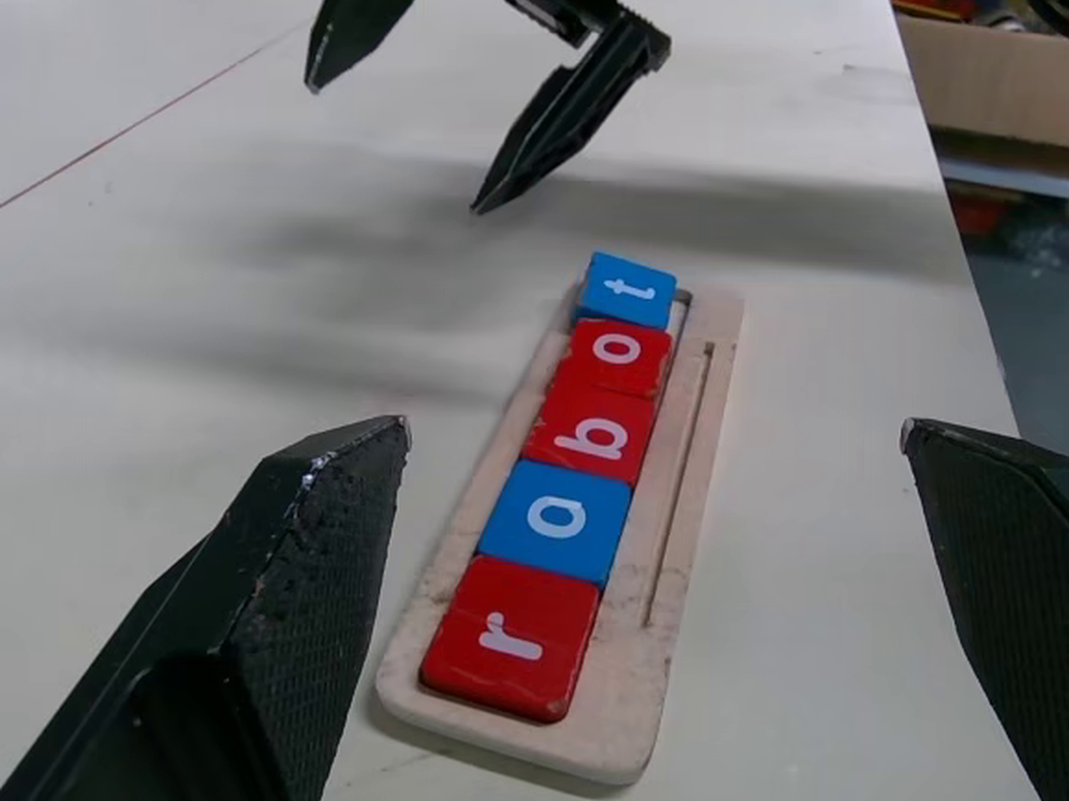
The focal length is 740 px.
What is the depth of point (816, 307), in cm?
27.3
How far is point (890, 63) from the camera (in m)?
0.50
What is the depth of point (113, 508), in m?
0.19
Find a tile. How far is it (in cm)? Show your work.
Location: (506, 650)
Edge pixels: (444, 619), (582, 657)
Size in pixels = sqrt((582 - 444)**2 + (657 - 619)**2) = 143 px
Physical size ~ 3.2 cm
Distance from the camera = focal length * physical size / size in pixels = 740 * 3.2 / 143 = 16.6 cm
